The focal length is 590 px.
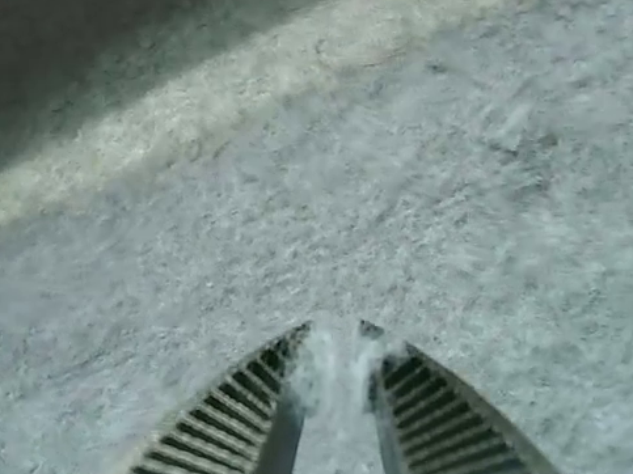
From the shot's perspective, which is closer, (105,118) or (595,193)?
(595,193)

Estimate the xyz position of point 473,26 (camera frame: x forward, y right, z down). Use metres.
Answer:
(0.284, 0.076, -0.102)

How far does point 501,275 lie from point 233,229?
5.07 inches

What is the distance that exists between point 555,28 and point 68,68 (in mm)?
280

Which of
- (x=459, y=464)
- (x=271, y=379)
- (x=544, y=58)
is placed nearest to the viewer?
(x=459, y=464)

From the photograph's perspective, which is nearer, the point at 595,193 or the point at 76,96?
the point at 595,193

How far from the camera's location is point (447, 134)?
270mm

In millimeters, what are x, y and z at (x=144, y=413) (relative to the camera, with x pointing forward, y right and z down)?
(276, -79, 81)

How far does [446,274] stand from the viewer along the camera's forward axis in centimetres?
24.9

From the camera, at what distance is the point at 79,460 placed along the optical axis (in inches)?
11.00

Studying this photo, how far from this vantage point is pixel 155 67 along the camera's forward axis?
1.139 ft

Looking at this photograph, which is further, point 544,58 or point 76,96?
point 76,96

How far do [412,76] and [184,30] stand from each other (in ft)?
0.473

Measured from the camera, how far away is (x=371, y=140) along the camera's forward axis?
0.926 ft

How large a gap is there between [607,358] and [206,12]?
0.915 ft

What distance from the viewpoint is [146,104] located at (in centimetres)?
33.9

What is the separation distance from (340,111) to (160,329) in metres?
0.137

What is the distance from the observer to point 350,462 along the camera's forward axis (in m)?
0.237

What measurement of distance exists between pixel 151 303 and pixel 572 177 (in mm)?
203

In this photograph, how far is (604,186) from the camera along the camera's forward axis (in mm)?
238

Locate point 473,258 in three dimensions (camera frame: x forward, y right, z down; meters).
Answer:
(0.247, 0.066, 0.009)

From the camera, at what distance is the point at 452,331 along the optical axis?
240 mm

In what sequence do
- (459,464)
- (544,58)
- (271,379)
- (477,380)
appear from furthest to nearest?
(544,58) > (477,380) > (271,379) > (459,464)
